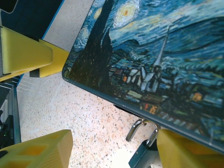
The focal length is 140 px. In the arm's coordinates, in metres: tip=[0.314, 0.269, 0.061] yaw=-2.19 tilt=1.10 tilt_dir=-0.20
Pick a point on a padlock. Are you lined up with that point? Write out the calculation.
Padlock: at (143, 154)
Where the gripper would land if lowered vertically: (149, 142)
Error right in the picture ≈ 0.001 m
Error up in the picture ≈ -0.010 m
Picture right, in the arm's axes = (cos(yaw), sin(yaw)) = (cos(-2.19), sin(-2.19)) = (-0.580, -0.814)
Picture up, in the arm's axes = (-sin(yaw), cos(yaw)) = (0.814, -0.580)
Move = error right × picture right + error up × picture up = 0.001 × (-0.580, -0.814) + (-0.010) × (0.814, -0.580) = (-0.009, 0.005) m
Target = tip + move = (0.314, 0.269) + (-0.009, 0.005) = (0.305, 0.274) m
Distance to move = √((-0.009)² + 0.005²) = 0.010 m
Lined up (within 0.02 m)? 0.010 < 0.02, so yes
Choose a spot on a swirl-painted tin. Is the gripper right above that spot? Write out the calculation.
Swirl-painted tin: at (157, 52)
Where the gripper would land if lowered vertically: (149, 142)
Error right in the picture ≈ 0.046 m
Error up in the picture ≈ 0.033 m
Picture right, in the arm's axes = (cos(yaw), sin(yaw)) = (cos(-2.19), sin(-2.19)) = (-0.580, -0.814)
Picture up, in the arm's axes = (-sin(yaw), cos(yaw)) = (0.814, -0.580)
Move = error right × picture right + error up × picture up = 0.046 × (-0.580, -0.814) + 0.033 × (0.814, -0.580) = (0.000, -0.057) m
Target = tip + move = (0.314, 0.269) + (0.000, -0.057) = (0.314, 0.212) m
Distance to move = √(0.000² + (-0.057)²) = 0.057 m
Lined up (within 0.02 m)? 0.057 ≥ 0.02, so no
